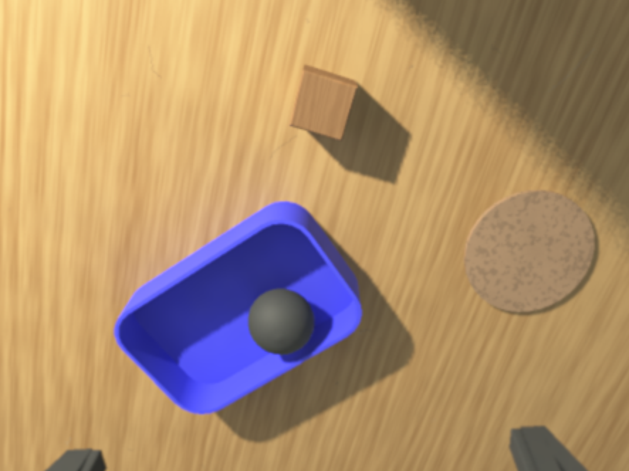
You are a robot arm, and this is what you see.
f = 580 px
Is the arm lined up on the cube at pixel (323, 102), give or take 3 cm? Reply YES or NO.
YES
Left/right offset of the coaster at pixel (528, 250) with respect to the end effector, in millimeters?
right 127 mm
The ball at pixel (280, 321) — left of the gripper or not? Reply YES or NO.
YES
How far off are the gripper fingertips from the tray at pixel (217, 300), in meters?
0.306 m
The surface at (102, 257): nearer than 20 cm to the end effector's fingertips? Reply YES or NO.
NO
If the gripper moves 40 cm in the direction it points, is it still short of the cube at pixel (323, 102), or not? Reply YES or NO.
NO
